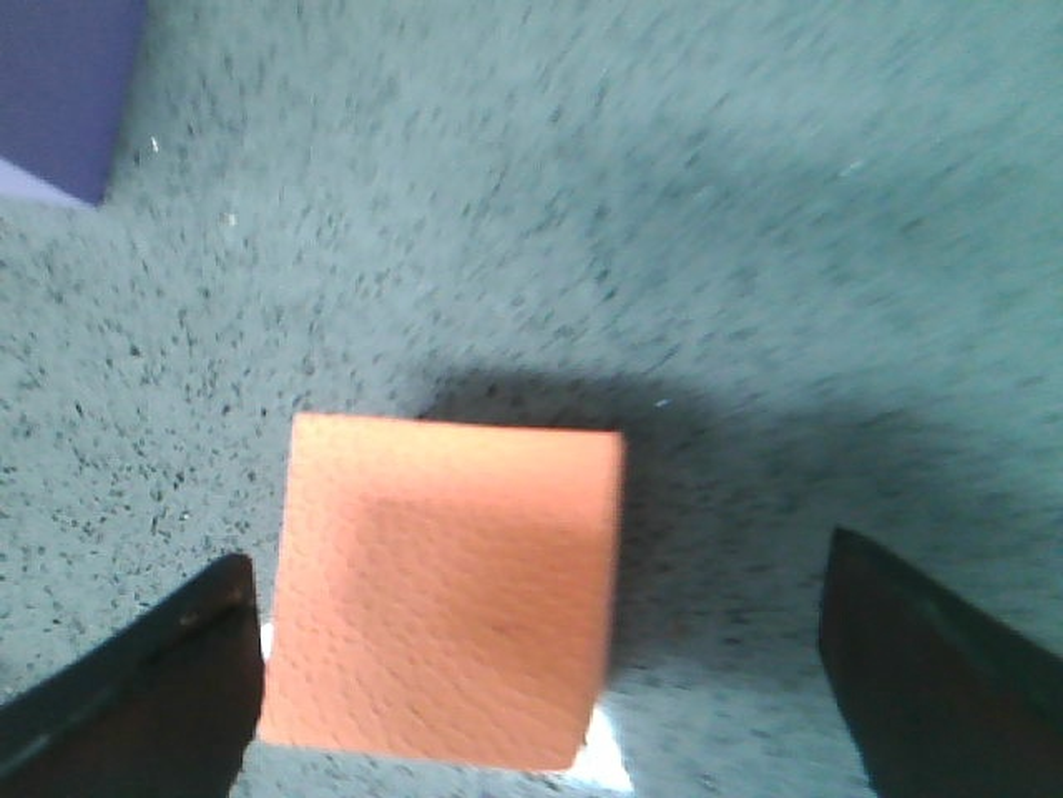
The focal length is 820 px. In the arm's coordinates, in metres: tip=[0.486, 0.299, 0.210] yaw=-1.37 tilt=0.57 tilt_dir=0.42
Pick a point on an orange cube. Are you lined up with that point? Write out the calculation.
Orange cube: at (440, 589)
Where the gripper would land: (567, 593)
Error right in the image ~ -0.021 m
Error up in the image ~ 0.001 m
Image right, in the arm's axes = (cos(yaw), sin(yaw)) = (cos(-1.37), sin(-1.37)) = (0.199, -0.980)
Image up, in the arm's axes = (-sin(yaw), cos(yaw)) = (0.980, 0.199)
Move = error right * image right + error up * image up = -0.021 * (0.199, -0.980) + 0.001 * (0.980, 0.199) = (-0.003, 0.021) m
Goal = tip + move = (0.486, 0.299) + (-0.003, 0.021) = (0.483, 0.320) m
Distance to move = sqrt((-0.003)**2 + 0.021**2) = 0.021 m
Lined up (within 0.02 m)? 0.021 >= 0.02, so no
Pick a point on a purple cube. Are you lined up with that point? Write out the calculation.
Purple cube: at (58, 93)
Where the gripper would land: (567, 593)
Error right in the image ~ -0.122 m
Error up in the image ~ 0.119 m
Image right, in the arm's axes = (cos(yaw), sin(yaw)) = (cos(-1.37), sin(-1.37)) = (0.199, -0.980)
Image up, in the arm's axes = (-sin(yaw), cos(yaw)) = (0.980, 0.199)
Move = error right * image right + error up * image up = -0.122 * (0.199, -0.980) + 0.119 * (0.980, 0.199) = (0.092, 0.143) m
Goal = tip + move = (0.486, 0.299) + (0.092, 0.143) = (0.578, 0.442) m
Distance to move = sqrt(0.092**2 + 0.143**2) = 0.170 m
Lined up (within 0.02 m)? 0.170 >= 0.02, so no
